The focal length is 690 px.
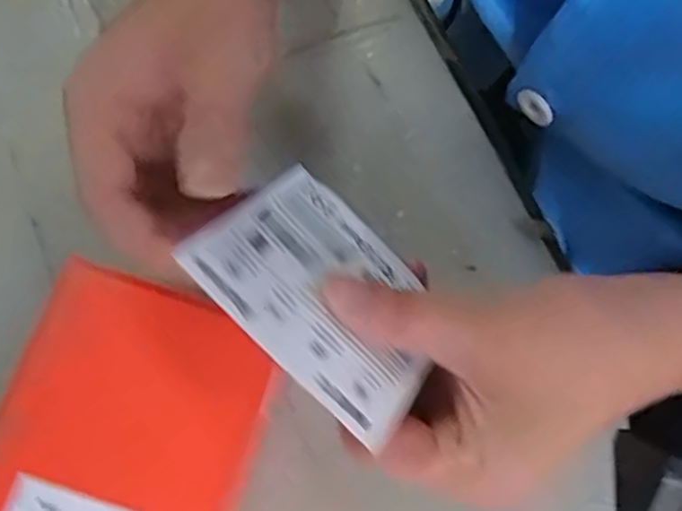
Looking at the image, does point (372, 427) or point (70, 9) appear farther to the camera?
point (70, 9)

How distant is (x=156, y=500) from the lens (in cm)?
24.3

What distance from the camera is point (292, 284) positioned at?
0.724ft

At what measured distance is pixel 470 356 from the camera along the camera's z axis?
21.1cm

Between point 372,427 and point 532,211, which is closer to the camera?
point 372,427

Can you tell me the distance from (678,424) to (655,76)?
0.119 m

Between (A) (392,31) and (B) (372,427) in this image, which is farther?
(A) (392,31)

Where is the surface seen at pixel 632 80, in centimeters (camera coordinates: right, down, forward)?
(10.7, -6.4, 25.4)

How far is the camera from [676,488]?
0.727ft

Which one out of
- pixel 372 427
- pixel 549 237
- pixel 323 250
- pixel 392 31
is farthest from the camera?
pixel 392 31

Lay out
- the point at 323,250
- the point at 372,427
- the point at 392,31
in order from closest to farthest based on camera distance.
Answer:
the point at 372,427, the point at 323,250, the point at 392,31

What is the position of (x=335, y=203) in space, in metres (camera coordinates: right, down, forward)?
(-0.002, -0.019, 0.248)

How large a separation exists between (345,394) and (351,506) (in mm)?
118

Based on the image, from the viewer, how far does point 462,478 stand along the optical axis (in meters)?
0.210

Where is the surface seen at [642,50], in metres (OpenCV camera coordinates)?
(0.105, -0.071, 0.242)

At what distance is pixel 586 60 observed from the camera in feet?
0.867

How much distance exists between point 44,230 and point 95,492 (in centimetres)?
15.4

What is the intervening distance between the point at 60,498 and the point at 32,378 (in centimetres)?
4.4

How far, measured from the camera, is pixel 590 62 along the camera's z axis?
26.3cm

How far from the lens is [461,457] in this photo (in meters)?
0.210

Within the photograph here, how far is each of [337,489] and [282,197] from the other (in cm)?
13.9

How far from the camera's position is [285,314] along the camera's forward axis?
21.0cm
